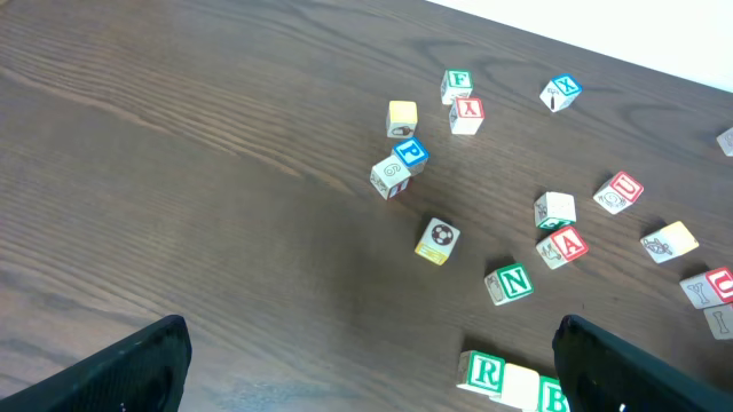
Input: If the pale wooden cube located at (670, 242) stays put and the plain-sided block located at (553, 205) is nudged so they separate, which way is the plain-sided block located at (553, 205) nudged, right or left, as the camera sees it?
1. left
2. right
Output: 1
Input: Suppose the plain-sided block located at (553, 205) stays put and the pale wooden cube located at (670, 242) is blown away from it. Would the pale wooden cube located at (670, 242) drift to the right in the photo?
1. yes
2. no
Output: 1
